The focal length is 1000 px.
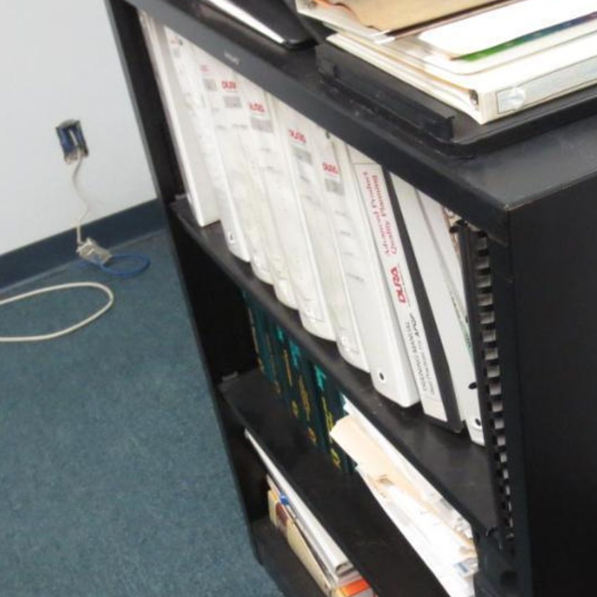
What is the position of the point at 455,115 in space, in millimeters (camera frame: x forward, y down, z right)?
(617, -113, 98)

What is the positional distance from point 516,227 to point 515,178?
0.04 m

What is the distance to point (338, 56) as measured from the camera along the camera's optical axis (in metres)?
0.73

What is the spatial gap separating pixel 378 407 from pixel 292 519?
62 cm

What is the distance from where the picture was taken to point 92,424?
2.06m

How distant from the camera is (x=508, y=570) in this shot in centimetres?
84

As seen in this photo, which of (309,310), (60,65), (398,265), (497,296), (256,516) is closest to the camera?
(497,296)

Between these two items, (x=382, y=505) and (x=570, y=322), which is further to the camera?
(x=382, y=505)

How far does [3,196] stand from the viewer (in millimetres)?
2512

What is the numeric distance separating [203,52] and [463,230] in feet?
1.69

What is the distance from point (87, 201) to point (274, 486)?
4.28 ft

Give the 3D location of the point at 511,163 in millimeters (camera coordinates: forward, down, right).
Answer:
(586, -80, 126)

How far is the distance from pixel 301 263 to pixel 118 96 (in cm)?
166

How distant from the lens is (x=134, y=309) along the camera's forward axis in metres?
2.40

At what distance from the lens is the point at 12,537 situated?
1.84 metres

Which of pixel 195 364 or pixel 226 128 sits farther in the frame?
pixel 195 364

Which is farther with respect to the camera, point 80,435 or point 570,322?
point 80,435

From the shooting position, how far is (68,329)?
7.76 feet

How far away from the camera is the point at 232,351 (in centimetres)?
150

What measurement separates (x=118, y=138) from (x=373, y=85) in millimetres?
1997

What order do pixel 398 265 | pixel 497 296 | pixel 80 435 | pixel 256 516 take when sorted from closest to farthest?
pixel 497 296, pixel 398 265, pixel 256 516, pixel 80 435

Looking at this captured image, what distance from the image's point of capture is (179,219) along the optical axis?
1342mm

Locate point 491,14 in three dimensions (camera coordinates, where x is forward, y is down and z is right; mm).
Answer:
(656, -187, 128)
